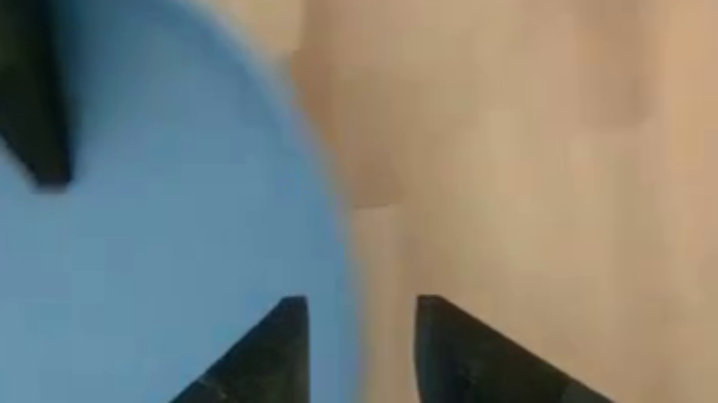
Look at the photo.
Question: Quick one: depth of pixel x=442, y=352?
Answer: ~0.089 m

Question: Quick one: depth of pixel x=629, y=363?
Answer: ~0.213 m

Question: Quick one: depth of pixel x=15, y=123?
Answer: ~0.155 m

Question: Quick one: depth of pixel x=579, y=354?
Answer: ~0.219 m

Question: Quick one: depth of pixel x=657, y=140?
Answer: ~0.225 m

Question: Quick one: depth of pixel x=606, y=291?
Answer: ~0.221 m

